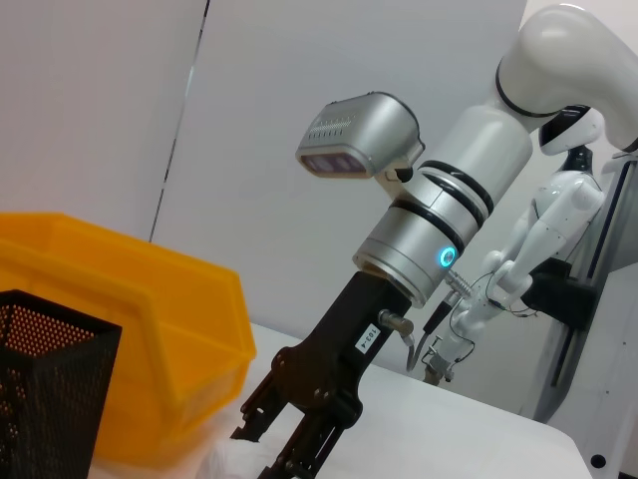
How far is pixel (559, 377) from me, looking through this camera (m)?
2.095 metres

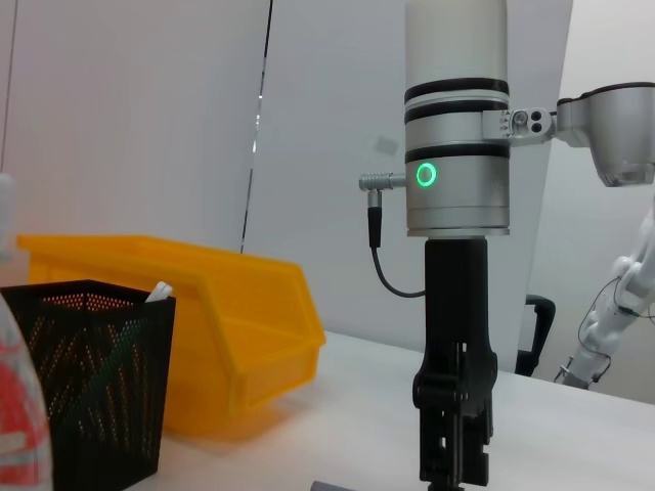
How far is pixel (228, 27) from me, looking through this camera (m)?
0.808 metres

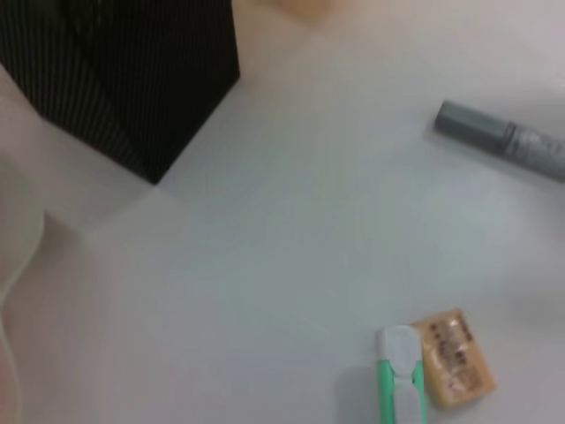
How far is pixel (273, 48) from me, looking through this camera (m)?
0.273 metres

